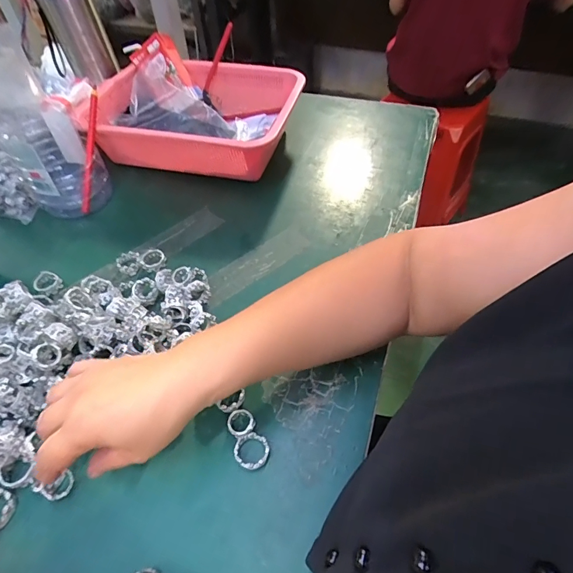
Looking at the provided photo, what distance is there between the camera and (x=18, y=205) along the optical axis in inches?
20.12

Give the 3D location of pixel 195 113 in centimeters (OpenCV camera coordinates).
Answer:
(-14.0, -26.6, 58.3)

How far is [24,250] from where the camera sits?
0.488 m

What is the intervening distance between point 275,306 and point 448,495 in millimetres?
173

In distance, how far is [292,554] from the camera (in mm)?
269

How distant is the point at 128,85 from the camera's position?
0.571 meters

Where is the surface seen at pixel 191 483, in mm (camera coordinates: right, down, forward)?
(-76, 157, 303)

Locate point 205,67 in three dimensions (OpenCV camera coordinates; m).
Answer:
(-0.130, -0.351, 0.609)

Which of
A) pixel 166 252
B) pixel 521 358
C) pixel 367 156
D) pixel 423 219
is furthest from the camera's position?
pixel 423 219

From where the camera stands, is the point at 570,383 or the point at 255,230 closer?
the point at 570,383

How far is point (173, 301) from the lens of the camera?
389 mm

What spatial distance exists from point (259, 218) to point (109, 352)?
0.801ft

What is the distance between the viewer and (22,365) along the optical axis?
13.08 inches

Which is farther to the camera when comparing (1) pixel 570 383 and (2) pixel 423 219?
(2) pixel 423 219

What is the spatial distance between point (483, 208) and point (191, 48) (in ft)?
4.547

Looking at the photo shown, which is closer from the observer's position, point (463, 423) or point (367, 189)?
point (463, 423)

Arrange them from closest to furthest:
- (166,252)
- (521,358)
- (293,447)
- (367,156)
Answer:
(521,358) → (293,447) → (166,252) → (367,156)

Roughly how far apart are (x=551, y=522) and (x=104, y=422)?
23.8 cm

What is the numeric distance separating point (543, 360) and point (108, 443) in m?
0.256

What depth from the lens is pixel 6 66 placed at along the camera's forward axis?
2.448 ft

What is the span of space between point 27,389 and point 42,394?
13mm

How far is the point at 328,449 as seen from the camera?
316 millimetres

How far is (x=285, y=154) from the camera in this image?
572 mm
